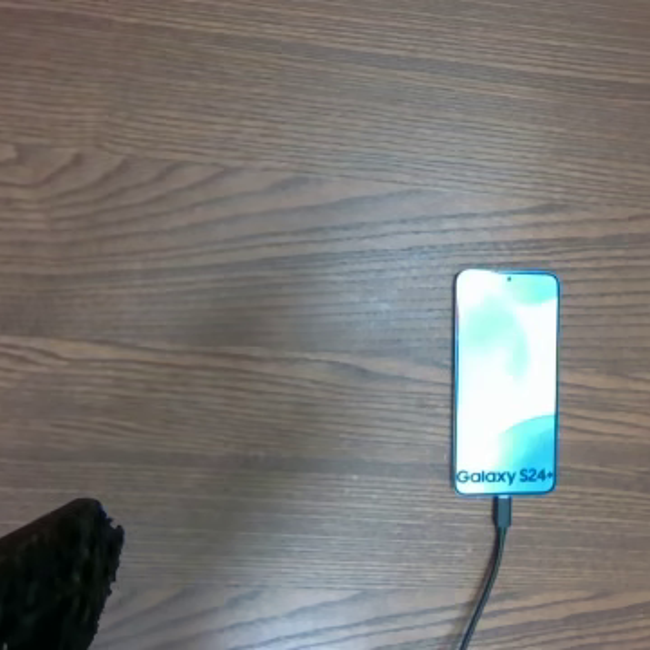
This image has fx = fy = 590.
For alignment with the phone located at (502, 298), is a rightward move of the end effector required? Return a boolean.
True
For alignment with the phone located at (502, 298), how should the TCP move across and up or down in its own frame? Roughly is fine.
Right by 7 centimetres, then down by 9 centimetres
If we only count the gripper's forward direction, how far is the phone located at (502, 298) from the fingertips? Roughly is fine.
31 centimetres
